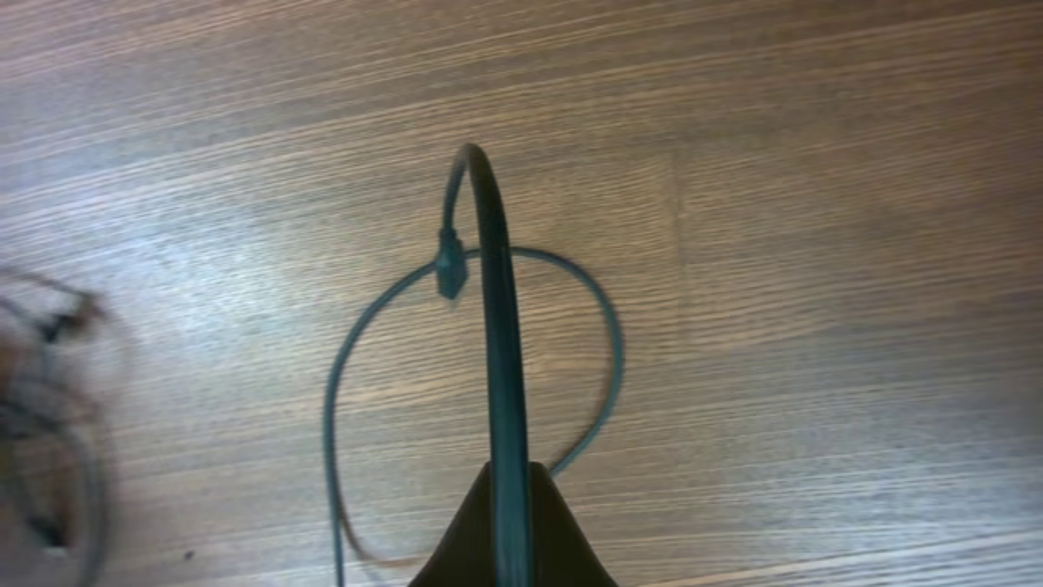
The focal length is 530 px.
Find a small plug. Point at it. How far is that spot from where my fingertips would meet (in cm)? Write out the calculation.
Where the fingertips would meet: pixel (515, 486), depth ≈ 9.5 cm
Small plug: pixel (450, 261), depth ≈ 26.9 cm
Ahead = object depth - fingertip depth = 26.9 - 9.5 = 17.4 cm
Right of the fingertips ≈ -3.3 cm
Down from the fingertips ≈ -5.0 cm
Distance = sqrt(ahead^2 + right^2 + down^2) = sqrt(17.4^2 + (-3.3)^2 + (-5.0)^2) = 18.4 cm
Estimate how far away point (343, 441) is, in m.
0.282
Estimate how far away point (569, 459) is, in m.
0.275
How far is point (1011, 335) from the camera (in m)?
0.256
